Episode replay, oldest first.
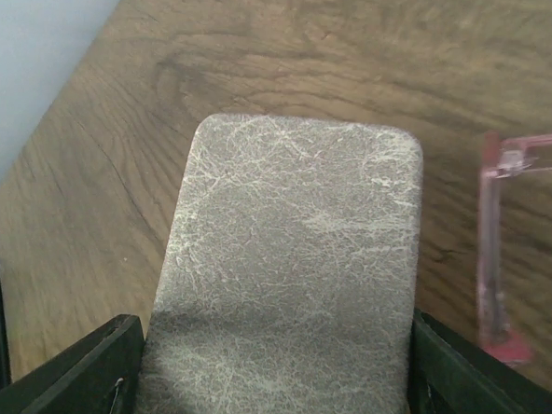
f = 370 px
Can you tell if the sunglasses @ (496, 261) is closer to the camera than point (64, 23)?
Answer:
Yes
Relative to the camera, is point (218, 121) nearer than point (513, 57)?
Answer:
Yes
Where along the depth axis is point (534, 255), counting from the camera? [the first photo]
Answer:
It's about 12.5 centimetres away.
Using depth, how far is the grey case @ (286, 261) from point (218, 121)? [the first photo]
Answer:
I get 4.6 centimetres.
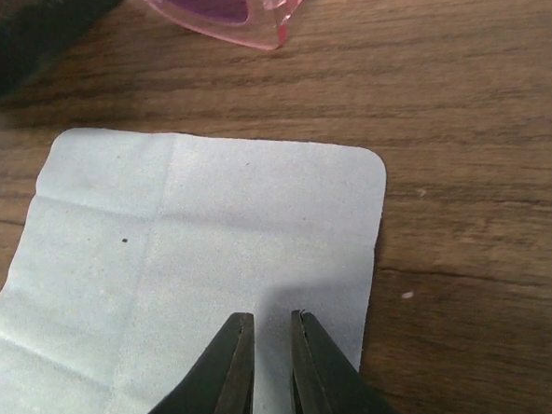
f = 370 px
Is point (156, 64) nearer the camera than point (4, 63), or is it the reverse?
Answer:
That's point (4, 63).
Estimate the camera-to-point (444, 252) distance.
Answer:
I'd estimate 9.5 centimetres.
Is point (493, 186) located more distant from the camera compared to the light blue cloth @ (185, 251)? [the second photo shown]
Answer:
No
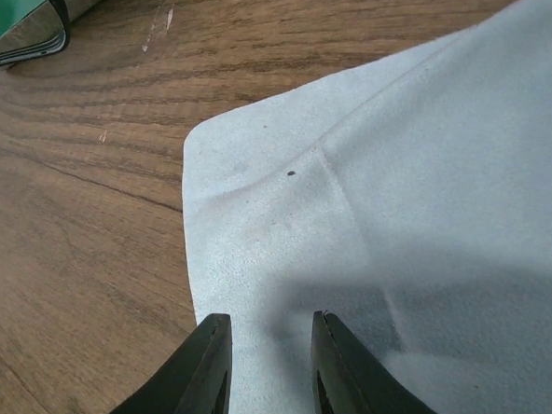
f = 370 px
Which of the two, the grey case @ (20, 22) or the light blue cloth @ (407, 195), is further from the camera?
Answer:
The grey case is the farther one.
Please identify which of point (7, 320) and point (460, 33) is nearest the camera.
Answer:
Point (460, 33) is closer.
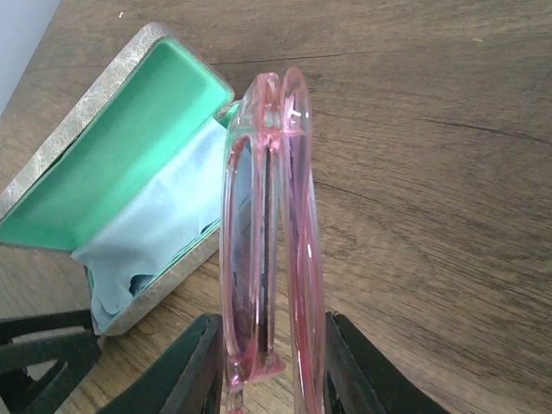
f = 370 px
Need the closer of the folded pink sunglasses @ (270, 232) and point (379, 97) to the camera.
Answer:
Going with the folded pink sunglasses @ (270, 232).
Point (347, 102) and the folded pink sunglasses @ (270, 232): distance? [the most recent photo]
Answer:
It's about 12.7 centimetres.
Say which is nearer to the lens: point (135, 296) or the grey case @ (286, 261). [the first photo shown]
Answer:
The grey case @ (286, 261) is closest.
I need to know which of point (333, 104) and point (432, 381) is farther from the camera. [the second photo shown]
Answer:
Point (333, 104) is the more distant one.
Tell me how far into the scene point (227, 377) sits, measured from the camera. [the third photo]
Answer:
Close to 9.3 centimetres.
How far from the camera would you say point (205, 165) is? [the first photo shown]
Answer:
That's 10.2 centimetres.
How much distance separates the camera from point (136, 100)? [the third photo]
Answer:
Maybe 16.5 centimetres.
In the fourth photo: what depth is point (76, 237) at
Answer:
Close to 23.6 centimetres.
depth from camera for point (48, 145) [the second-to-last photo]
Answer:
It's roughly 19.7 centimetres from the lens.
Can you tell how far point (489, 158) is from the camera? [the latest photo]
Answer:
It's roughly 15.3 centimetres from the lens.
